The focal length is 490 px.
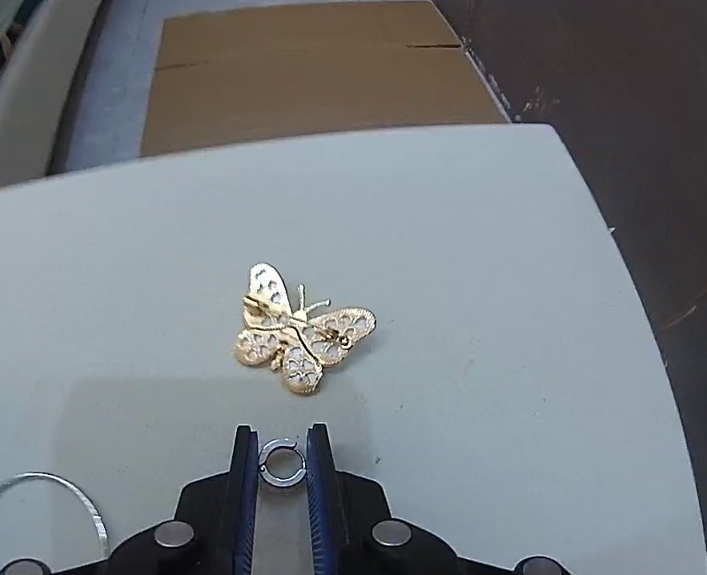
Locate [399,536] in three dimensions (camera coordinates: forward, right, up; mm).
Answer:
(76, 9, -42)

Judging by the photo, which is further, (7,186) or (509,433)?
(7,186)

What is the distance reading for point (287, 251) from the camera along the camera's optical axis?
0.16 m

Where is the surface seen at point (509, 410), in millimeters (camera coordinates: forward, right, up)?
(139, 47, -36)

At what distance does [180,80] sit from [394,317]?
94.0 cm

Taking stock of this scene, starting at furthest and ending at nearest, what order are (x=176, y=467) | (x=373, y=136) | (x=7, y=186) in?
1. (x=7, y=186)
2. (x=373, y=136)
3. (x=176, y=467)

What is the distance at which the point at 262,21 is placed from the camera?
3.386 ft

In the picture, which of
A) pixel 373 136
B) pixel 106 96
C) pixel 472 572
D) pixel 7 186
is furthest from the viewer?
pixel 106 96

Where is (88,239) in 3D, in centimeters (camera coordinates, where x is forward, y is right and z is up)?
(16.2, -9.6, 1.9)

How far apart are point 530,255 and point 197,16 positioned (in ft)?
3.89

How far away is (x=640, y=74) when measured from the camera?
518 mm

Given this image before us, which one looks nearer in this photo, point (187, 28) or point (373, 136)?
point (373, 136)

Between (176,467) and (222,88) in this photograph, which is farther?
(222,88)

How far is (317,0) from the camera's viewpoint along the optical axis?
1.10m

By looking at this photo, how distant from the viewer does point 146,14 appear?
106.4 centimetres

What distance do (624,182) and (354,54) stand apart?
0.62 metres

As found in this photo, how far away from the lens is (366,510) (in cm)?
8.6

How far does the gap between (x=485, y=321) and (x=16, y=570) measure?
141 millimetres

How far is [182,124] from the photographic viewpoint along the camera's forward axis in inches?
32.83

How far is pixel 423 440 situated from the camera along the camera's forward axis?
134 mm

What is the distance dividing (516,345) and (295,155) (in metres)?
0.11

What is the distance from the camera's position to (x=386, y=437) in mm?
134

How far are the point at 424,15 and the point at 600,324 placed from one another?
115.6 cm
